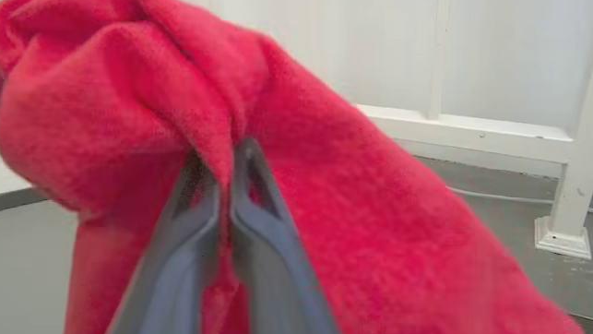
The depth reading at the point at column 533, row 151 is 71 centimetres.
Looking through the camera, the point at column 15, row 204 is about 98 centimetres away.
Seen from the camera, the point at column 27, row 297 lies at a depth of 77 centimetres.
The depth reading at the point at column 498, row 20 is 86 centimetres.
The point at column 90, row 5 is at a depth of 9 centimetres.
